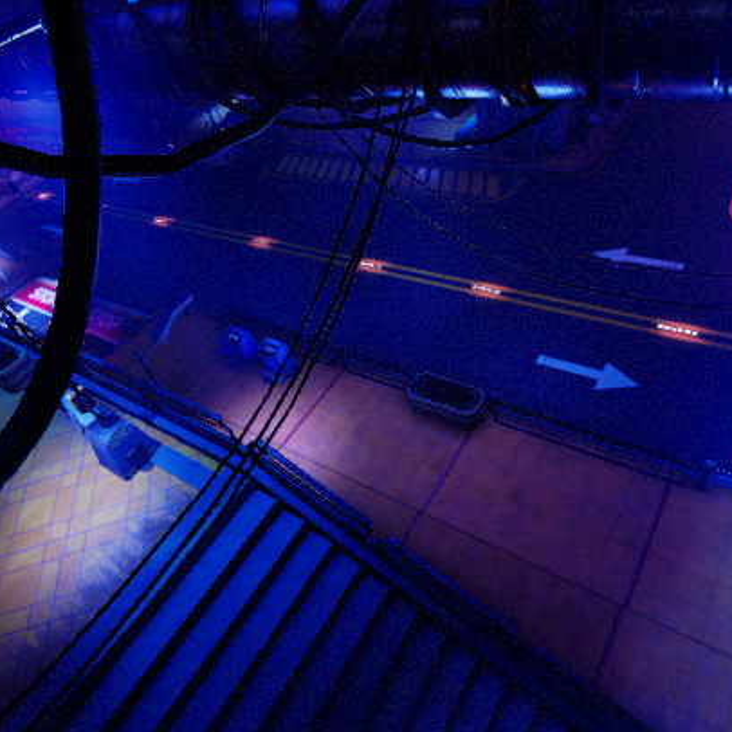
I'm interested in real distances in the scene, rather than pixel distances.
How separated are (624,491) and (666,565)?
194cm

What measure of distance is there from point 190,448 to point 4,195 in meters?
36.0

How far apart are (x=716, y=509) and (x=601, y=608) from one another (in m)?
3.71

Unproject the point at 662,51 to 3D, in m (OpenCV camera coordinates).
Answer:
(2.83, -3.02, 5.60)

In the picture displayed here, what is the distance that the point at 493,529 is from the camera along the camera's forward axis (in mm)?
14533

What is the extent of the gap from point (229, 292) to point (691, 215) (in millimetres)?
18087

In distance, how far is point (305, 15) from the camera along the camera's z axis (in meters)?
7.17

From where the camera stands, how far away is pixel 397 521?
15.2m

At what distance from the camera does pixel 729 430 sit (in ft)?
50.0

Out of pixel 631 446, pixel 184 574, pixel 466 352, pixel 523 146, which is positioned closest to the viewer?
pixel 184 574

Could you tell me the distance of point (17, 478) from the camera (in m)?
13.2

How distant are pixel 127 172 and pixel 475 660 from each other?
11003 millimetres

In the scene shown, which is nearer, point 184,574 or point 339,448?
point 184,574

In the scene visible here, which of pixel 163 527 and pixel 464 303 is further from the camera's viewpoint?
pixel 464 303

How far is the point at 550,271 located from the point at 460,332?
4.25 meters

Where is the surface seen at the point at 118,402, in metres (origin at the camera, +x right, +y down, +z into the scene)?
(-6.02, 0.88, 13.75)

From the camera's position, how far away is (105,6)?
881cm

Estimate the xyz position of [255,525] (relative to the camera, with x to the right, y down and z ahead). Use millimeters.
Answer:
(-2222, 3158, 11418)

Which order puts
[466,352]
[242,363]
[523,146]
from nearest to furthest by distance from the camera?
[466,352]
[242,363]
[523,146]

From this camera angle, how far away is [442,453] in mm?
16380

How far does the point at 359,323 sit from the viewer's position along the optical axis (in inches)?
837

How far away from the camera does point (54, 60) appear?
2.97 m
